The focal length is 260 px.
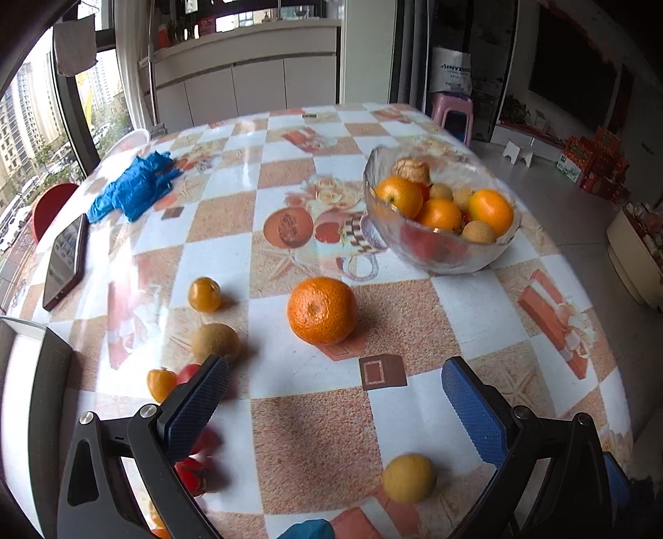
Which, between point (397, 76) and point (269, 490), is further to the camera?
point (397, 76)

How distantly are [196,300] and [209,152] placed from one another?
28.2cm

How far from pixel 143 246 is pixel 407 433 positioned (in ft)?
0.860

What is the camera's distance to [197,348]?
0.120 m

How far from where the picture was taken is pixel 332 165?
272 millimetres

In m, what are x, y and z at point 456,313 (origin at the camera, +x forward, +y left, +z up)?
(0.159, -0.083, -0.020)

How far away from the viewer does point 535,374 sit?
128 millimetres

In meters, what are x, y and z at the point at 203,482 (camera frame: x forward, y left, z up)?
(0.088, 0.067, -0.101)

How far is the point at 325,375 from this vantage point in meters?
0.135

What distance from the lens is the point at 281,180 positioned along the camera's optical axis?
0.252m

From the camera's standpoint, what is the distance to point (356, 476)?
10.2 centimetres

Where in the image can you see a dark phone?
(66, 261)

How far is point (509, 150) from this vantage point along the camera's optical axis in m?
1.597

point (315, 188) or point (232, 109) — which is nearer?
point (315, 188)

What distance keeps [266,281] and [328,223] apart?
0.244 ft

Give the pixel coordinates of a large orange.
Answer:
(322,310)

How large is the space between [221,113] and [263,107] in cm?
25.0

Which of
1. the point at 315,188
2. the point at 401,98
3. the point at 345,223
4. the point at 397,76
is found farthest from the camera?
the point at 401,98

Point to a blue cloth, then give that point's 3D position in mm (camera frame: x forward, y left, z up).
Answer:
(133, 191), at (217, 236, 109)

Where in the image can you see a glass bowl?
(439, 257)

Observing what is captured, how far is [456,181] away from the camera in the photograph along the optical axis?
0.202 metres
